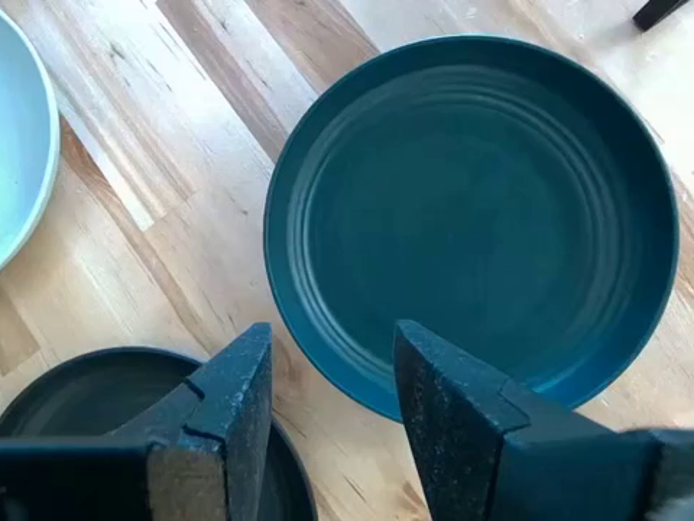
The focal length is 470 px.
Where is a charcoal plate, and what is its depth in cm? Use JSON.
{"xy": [473, 217], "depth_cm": 25.0}
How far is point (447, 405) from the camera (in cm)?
7.7
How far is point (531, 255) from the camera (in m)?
0.245
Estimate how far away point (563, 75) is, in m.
0.231
